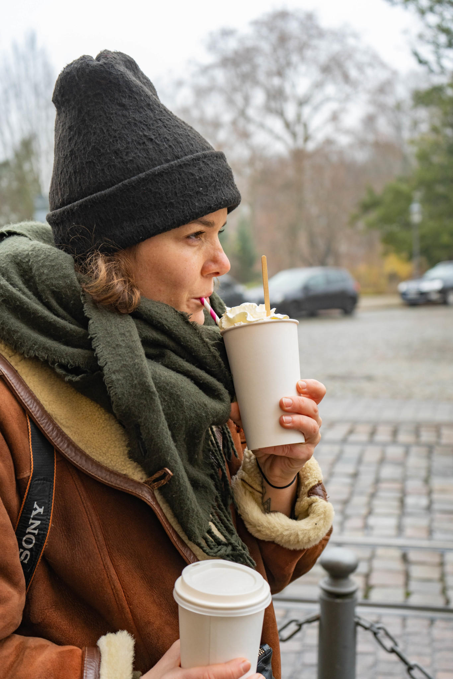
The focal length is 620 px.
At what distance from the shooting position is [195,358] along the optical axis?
1295 mm

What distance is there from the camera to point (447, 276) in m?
23.0

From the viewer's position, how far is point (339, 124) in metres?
27.8

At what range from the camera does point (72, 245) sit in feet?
4.35

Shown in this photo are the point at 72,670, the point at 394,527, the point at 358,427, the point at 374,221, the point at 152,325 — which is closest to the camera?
the point at 72,670

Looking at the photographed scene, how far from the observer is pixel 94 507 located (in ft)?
3.85

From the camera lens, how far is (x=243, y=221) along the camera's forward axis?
34.5 m

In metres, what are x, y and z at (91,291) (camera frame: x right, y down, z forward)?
(-0.26, -0.09, 1.20)

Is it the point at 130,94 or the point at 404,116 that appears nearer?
the point at 130,94

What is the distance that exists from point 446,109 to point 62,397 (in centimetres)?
1197

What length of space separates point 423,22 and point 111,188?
20.1 feet

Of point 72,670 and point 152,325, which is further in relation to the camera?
point 152,325

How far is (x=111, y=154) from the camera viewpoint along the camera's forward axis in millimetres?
1258

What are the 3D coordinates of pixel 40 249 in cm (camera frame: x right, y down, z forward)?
(-36, -18, 122)

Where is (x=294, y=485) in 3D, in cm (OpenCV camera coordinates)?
(16, 36, 152)

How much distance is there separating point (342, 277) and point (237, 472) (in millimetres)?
19351

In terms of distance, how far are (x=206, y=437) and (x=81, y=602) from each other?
40 cm

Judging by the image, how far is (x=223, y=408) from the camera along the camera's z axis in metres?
1.27

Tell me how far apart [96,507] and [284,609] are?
2655mm

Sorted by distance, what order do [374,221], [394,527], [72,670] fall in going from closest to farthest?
1. [72,670]
2. [394,527]
3. [374,221]

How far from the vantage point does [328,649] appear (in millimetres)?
2361

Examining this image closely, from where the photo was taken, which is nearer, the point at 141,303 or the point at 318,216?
the point at 141,303

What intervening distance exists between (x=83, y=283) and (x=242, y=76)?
27.4 meters
